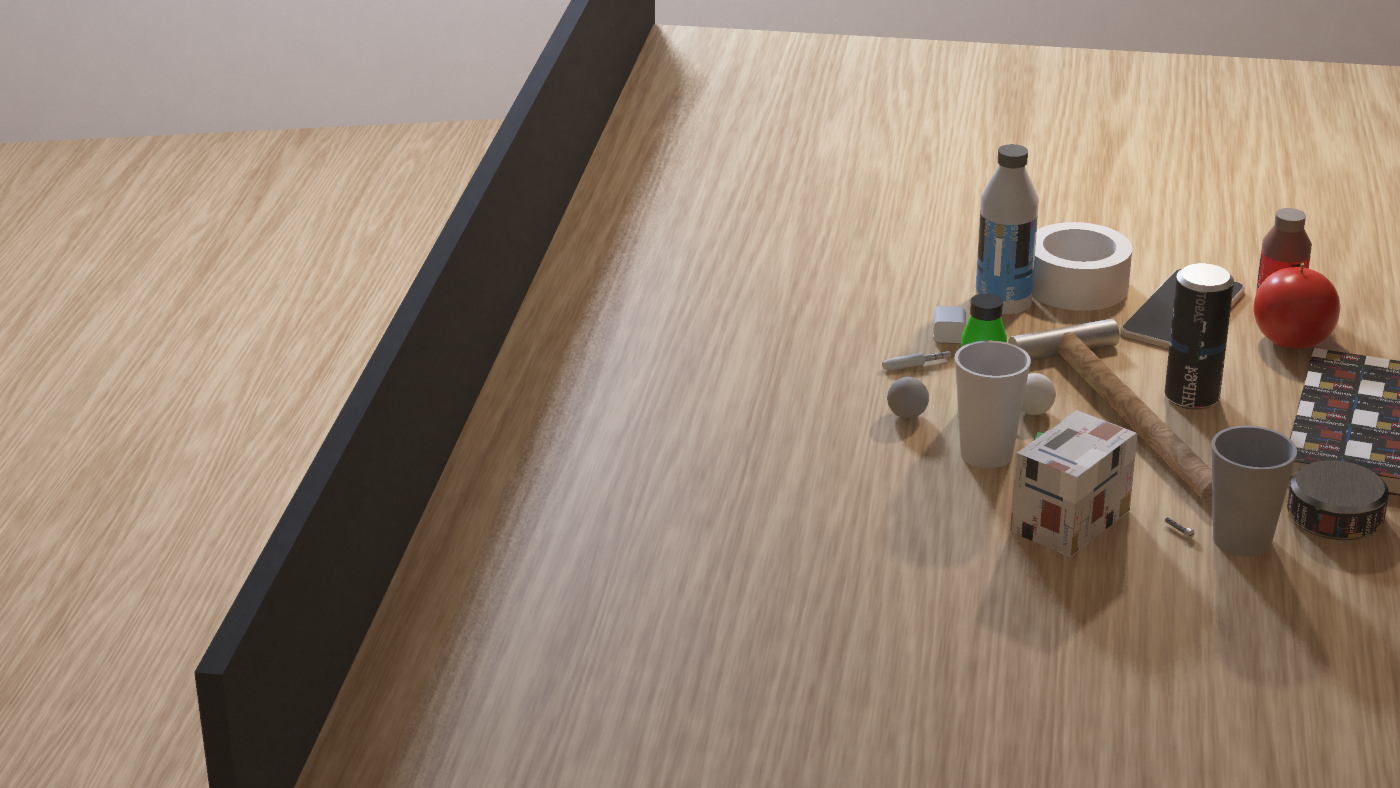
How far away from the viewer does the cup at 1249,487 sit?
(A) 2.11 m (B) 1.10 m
(A)
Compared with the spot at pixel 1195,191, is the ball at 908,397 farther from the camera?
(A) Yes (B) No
(B)
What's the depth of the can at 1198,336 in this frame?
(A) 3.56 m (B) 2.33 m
(B)
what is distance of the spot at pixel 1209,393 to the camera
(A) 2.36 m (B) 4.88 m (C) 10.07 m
(A)
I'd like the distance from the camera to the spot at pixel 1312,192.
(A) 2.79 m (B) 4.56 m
(A)
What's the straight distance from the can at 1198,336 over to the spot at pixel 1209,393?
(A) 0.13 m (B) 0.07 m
(B)
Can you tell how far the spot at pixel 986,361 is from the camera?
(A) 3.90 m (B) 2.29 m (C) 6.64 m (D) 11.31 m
(B)
